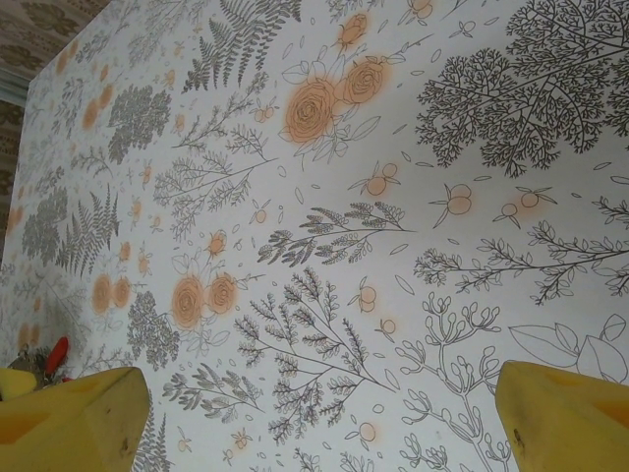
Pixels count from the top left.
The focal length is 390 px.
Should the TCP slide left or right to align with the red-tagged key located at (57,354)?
Pretty sure it's left.
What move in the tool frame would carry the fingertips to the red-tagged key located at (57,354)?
It's 0.287 m to the left, 0.225 m down and 0.258 m forward in the gripper's frame.
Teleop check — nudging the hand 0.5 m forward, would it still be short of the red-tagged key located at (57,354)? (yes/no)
no
